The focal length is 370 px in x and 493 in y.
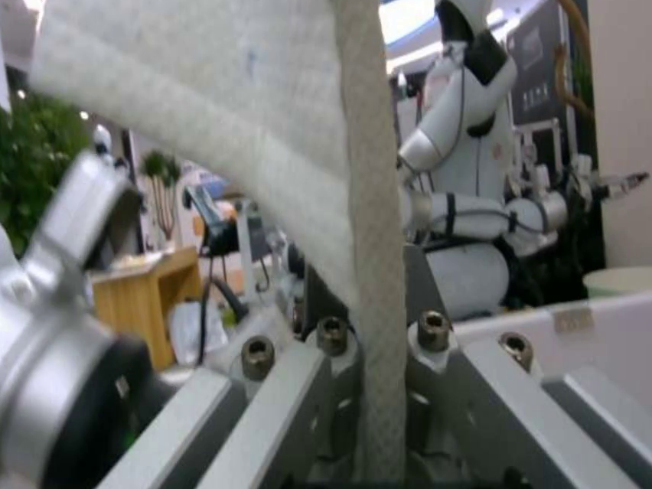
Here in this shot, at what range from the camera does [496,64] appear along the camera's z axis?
84.2cm

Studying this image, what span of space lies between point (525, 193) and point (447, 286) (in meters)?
0.257

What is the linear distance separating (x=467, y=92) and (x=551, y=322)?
0.556m

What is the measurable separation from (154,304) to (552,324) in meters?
1.758

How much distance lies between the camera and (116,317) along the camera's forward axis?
1.817 metres

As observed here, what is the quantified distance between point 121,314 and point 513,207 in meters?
1.755

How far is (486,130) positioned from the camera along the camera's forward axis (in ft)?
2.984

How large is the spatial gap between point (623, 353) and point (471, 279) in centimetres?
54.7

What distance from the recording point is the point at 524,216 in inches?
34.54

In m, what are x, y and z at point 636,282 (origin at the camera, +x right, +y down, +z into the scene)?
(0.940, 0.087, 1.125)

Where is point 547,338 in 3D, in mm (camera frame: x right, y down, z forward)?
(261, 83, 438)

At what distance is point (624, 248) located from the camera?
1.498 m

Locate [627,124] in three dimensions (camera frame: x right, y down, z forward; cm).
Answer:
(114.1, -34.1, 140.0)

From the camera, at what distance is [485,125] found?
35.67 inches

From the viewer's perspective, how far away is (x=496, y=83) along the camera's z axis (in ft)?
2.784

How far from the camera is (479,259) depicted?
0.976m

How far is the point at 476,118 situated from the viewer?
87.5 cm
